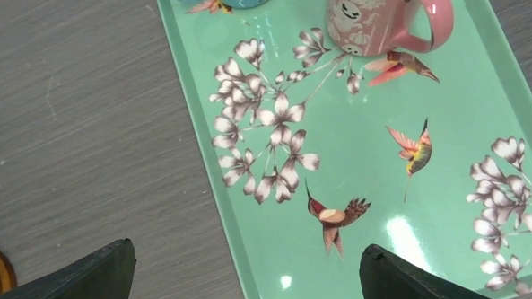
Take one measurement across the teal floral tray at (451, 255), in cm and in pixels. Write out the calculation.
Physical span ≈ 31.0 cm
Opposite edges: (209, 179), (527, 84)
Span in pixels = √((527 − 209)² + (179 − 84)²) = 332 px
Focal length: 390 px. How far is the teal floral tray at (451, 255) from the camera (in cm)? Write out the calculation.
Distance = focal length × physical span / span in pixels = 390 × 31.0 / 332 = 36.4 cm
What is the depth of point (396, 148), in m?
0.376
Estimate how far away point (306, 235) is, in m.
0.379
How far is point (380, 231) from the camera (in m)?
0.369
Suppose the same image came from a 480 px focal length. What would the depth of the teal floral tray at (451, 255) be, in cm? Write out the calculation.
Distance = focal length × physical span / span in pixels = 480 × 31.0 / 332 = 44.8 cm
